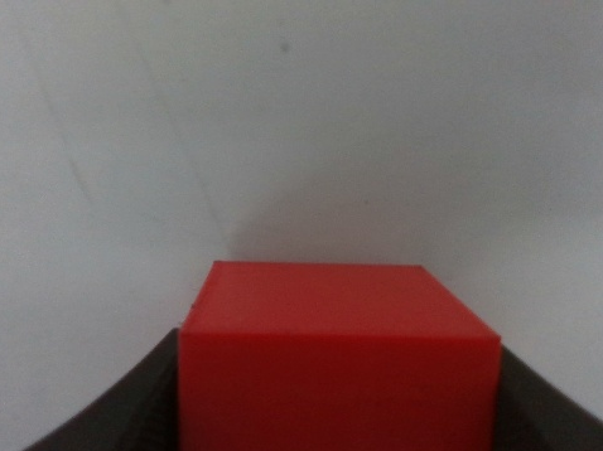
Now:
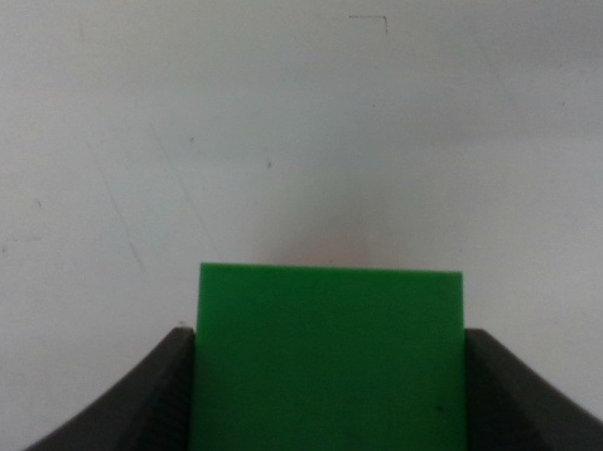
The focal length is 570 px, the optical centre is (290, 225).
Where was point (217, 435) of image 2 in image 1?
moved
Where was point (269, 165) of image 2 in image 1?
[282, 51]
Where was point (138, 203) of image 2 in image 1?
[84, 100]
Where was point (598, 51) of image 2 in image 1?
out of view
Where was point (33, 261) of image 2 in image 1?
out of view
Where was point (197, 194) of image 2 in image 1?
[173, 91]
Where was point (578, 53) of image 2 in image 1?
out of view
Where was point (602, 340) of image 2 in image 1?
out of view
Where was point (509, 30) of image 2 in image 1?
out of view
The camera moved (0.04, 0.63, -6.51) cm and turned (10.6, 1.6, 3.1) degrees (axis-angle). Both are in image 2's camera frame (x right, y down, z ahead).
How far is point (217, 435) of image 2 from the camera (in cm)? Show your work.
Same point in image 1: it moved, so can't triangulate
Estimated depth: about 10.8 cm
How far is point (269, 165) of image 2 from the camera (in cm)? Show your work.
Same point in image 1: (282, 51)
Lens distortion: small
Without the rotation = (282, 51) rotated by (-10.6, -1.6, -3.1) degrees = (260, 162)
Parallax in x = 260 - 269 = -9 px, too small to triangulate
Estimated depth: about 21.0 cm
